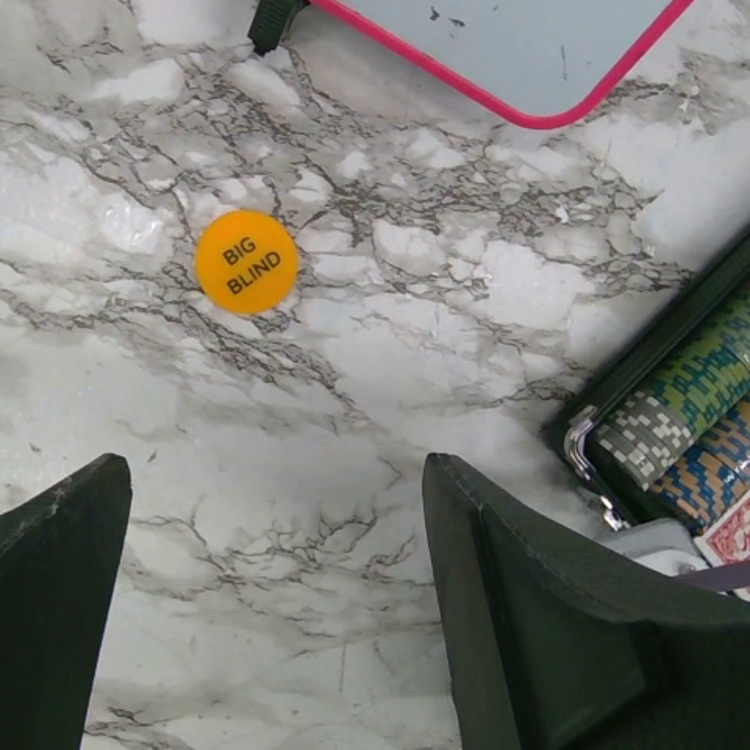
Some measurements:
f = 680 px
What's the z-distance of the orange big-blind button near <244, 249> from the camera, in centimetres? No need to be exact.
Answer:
roughly 32cm
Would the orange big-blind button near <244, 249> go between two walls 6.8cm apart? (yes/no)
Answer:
yes
